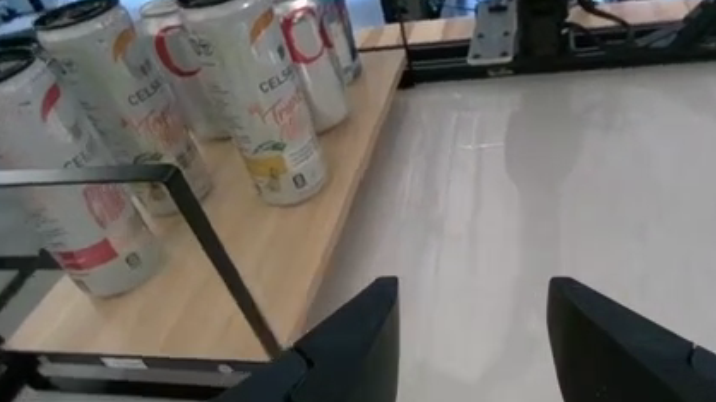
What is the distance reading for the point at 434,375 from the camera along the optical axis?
33.6 centimetres

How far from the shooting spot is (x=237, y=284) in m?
0.27

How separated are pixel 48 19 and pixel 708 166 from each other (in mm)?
491

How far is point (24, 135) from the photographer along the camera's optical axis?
1.045 feet

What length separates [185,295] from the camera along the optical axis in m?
0.38

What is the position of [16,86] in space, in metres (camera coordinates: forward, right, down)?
(0.312, -0.178, -0.060)

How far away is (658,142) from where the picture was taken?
1.479ft

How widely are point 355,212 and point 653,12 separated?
44.0 cm

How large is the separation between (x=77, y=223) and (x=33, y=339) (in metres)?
0.09

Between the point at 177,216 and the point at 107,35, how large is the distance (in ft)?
0.47

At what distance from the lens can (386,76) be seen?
1.872ft

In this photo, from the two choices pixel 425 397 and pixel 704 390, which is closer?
pixel 704 390

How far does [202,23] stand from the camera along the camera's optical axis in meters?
0.35

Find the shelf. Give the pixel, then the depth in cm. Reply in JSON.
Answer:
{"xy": [317, 242], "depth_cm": 39.0}

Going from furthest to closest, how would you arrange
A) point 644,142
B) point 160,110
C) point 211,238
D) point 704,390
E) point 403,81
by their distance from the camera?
point 403,81 > point 644,142 > point 160,110 > point 211,238 > point 704,390

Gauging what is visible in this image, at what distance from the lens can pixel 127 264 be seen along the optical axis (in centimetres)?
37.8

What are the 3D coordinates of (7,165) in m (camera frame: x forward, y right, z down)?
(0.324, -0.189, -0.020)

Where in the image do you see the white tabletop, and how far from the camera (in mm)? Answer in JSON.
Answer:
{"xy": [674, 168], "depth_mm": 420}
